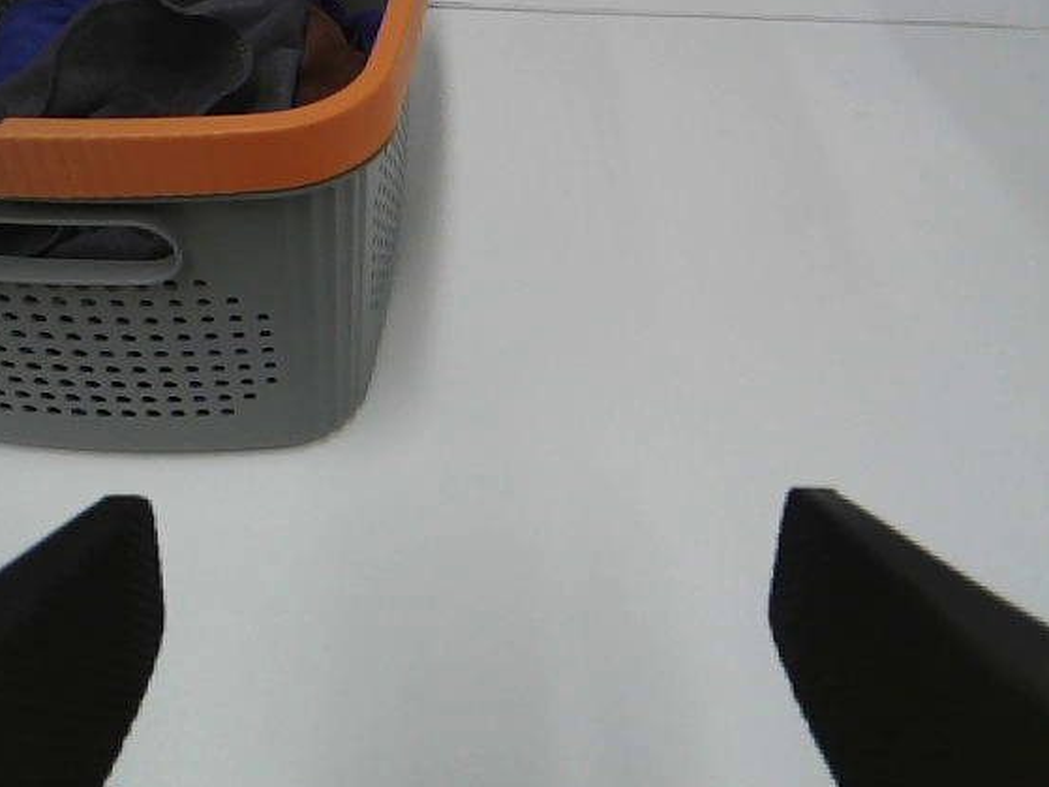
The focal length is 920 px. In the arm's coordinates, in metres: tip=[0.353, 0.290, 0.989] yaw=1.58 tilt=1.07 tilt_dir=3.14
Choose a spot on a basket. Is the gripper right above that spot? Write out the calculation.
Basket: pixel (167, 151)
Where the gripper would land: below the picture
Error right in the picture ≈ -0.086 m
Error up in the picture ≈ 0.167 m
Picture right, in the arm's axes = (cos(yaw), sin(yaw)) = (cos(1.58), sin(1.58)) = (-0.009, 1.000)
Picture up, in the arm's axes = (-sin(yaw), cos(yaw)) = (-1.000, -0.009)
Move = error right · picture right + error up · picture up = -0.086 · (-0.009, 1.000) + 0.167 · (-1.000, -0.009) = (-0.166, -0.088) m
Target = tip + move = (0.353, 0.290) + (-0.166, -0.088) = (0.187, 0.202) m
Length of the move = √((-0.166)² + (-0.088)²) = 0.188 m
Lined up (within 0.02 m)? 0.188 ≥ 0.02, so no
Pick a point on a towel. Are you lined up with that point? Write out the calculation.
Towel: pixel (167, 38)
Where the gripper would land: below the picture
Error right in the picture ≈ -0.136 m
Error up in the picture ≈ 0.341 m
Picture right, in the arm's axes = (cos(yaw), sin(yaw)) = (cos(1.58), sin(1.58)) = (-0.009, 1.000)
Picture up, in the arm's axes = (-sin(yaw), cos(yaw)) = (-1.000, -0.009)
Move = error right · picture right + error up · picture up = -0.136 · (-0.009, 1.000) + 0.341 · (-1.000, -0.009) = (-0.340, -0.139) m
Target = tip + move = (0.353, 0.290) + (-0.340, -0.139) = (0.013, 0.151) m
Length of the move = √((-0.340)² + (-0.139)²) = 0.367 m
Lined up (within 0.02 m)? 0.367 ≥ 0.02, so no
